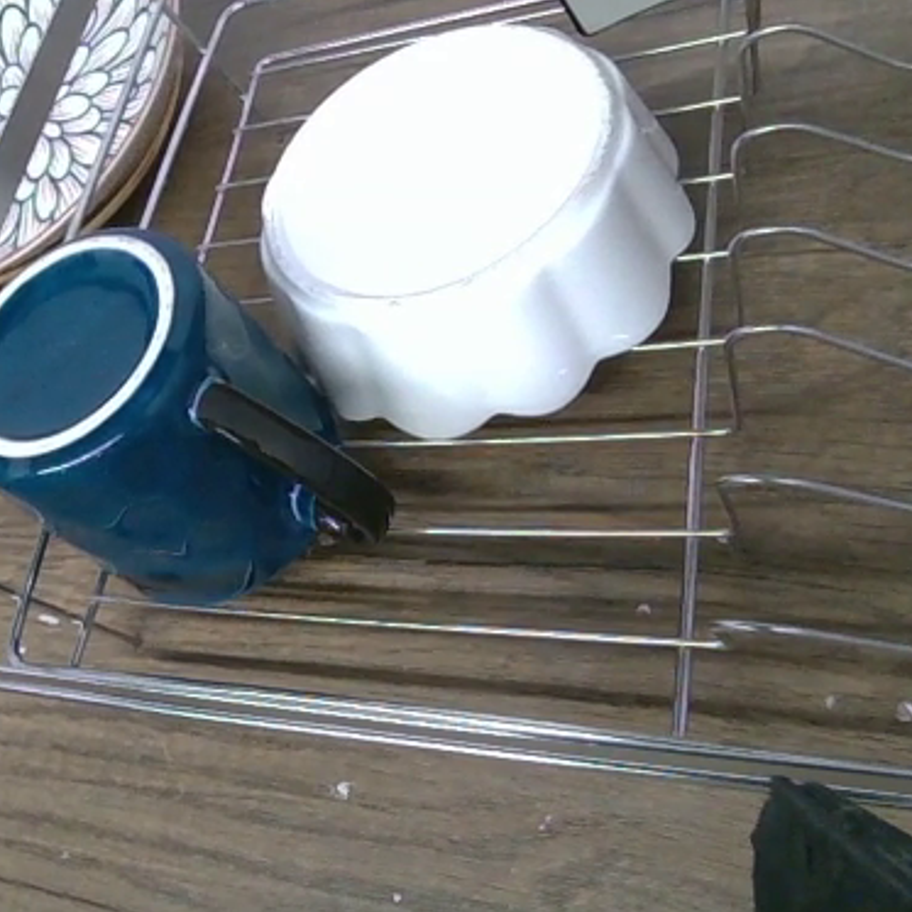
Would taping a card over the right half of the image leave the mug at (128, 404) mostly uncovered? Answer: yes
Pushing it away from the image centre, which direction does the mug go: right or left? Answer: left
